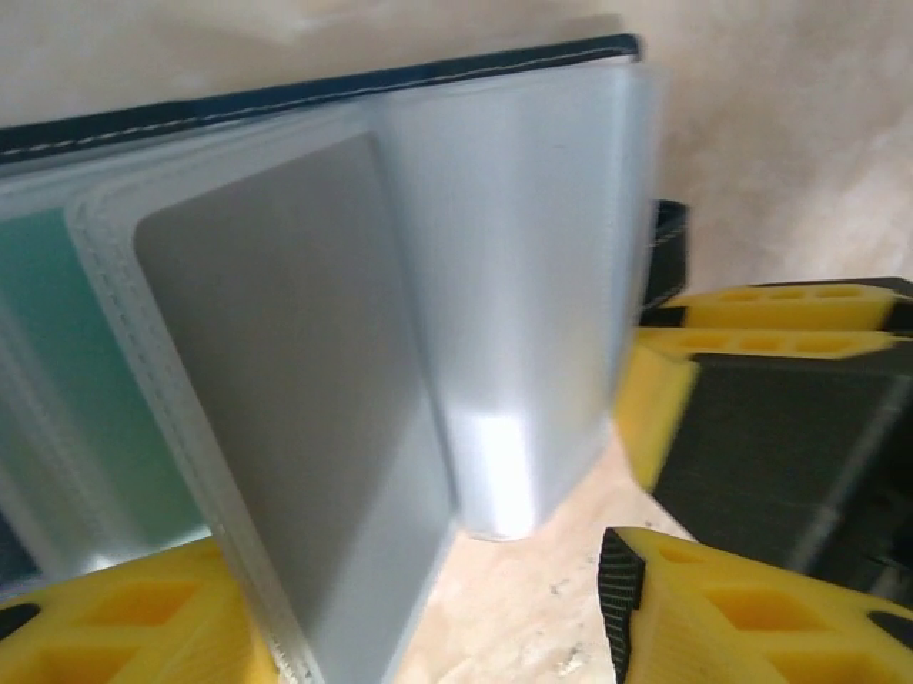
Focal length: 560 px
To point the jaws dead-on at the translucent plastic sleeve leaf located at 307,426, how much should they move horizontally and vertically in the tool frame?

2.1 cm left, then 2.6 cm up.

